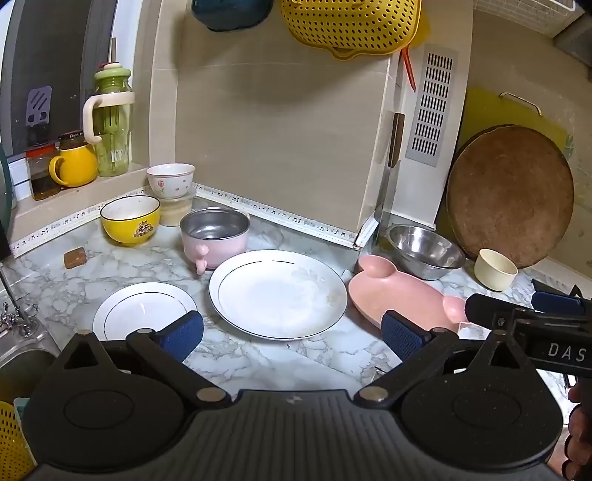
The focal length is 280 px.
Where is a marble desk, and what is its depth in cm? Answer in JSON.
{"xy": [258, 363], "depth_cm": 31.4}
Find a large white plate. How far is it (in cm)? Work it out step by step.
Location: (278, 293)
Endpoints: (208, 288), (347, 303)
Size in pixels = √((347 - 208)² + (303 - 288)²) = 140 px
True size ≈ 19.7 cm
Depth = focal length × true size / size in pixels = 280 × 19.7 / 140 = 39.4 cm
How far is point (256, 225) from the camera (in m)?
0.57
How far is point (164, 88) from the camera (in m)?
0.51
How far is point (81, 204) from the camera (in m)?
0.44
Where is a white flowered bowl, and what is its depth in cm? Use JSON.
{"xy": [170, 180], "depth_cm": 51.5}
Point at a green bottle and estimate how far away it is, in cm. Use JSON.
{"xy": [110, 122], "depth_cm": 44.8}
